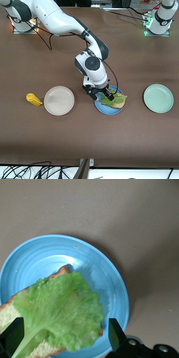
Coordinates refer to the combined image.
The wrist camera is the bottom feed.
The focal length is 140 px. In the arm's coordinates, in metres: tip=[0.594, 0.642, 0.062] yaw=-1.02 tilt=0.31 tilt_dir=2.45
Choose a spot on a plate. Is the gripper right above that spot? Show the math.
Plate: pixel (31, 261)
Going straight down, the gripper lands at: (74, 310)
Error right in the picture: about -0.077 m
Error up in the picture: about 0.059 m
Picture right, in the arm's axes = (cos(yaw), sin(yaw)) = (cos(-1.02), sin(-1.02)) = (0.523, -0.852)
Picture up, in the arm's axes = (-sin(yaw), cos(yaw)) = (0.852, 0.523)
Move = error right * picture right + error up * picture up = -0.077 * (0.523, -0.852) + 0.059 * (0.852, 0.523) = (0.010, 0.096) m
New position = tip + move = (0.594, 0.642) + (0.010, 0.096) = (0.604, 0.738) m
Length of the move = sqrt(0.010^2 + 0.096^2) = 0.097 m
Lined up (within 0.02 m)? 0.097 >= 0.02, so no
